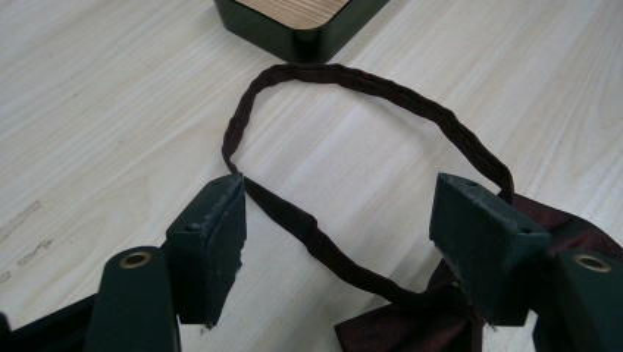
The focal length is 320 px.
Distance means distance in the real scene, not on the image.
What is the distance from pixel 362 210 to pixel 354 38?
0.126m

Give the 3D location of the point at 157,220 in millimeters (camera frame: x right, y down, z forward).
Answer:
(-82, 24, 170)

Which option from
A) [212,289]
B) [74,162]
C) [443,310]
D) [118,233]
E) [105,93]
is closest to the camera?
[212,289]

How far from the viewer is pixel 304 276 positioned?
153 mm

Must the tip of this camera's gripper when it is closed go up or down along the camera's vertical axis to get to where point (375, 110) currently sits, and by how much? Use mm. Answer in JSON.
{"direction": "up", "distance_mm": 47}

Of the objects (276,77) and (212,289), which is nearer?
(212,289)

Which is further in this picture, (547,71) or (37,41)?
(37,41)

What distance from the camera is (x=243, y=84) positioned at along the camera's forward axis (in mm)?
209

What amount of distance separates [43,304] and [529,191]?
25.1cm

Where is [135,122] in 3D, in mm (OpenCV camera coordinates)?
(-111, -34, 201)

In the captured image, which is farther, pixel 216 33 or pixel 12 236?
pixel 216 33

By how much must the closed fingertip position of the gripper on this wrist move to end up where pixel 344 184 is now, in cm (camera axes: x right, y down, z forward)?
(0.8, -0.3, 6.0)

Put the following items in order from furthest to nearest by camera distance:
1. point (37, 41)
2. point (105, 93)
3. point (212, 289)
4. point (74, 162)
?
1. point (37, 41)
2. point (105, 93)
3. point (74, 162)
4. point (212, 289)

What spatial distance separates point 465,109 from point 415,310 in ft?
0.396

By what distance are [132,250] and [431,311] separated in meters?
0.117

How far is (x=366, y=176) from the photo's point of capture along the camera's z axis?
0.571 ft

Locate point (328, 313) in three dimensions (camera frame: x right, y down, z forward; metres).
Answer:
(0.008, 0.062, 0.145)

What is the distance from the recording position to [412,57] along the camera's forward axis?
0.210 meters

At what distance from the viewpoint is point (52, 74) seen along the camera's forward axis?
226mm

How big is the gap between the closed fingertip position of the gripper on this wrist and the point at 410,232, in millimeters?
64

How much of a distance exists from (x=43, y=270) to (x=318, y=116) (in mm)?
168

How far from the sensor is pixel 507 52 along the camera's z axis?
20.8cm

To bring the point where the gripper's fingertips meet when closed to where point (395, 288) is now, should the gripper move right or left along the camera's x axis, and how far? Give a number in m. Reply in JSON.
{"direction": "right", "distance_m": 0.029}

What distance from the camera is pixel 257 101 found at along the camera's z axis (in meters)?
0.202

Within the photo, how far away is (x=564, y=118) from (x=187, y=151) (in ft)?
0.724

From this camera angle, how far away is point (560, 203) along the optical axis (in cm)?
16.0

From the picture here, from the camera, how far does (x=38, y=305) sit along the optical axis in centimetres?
15.5
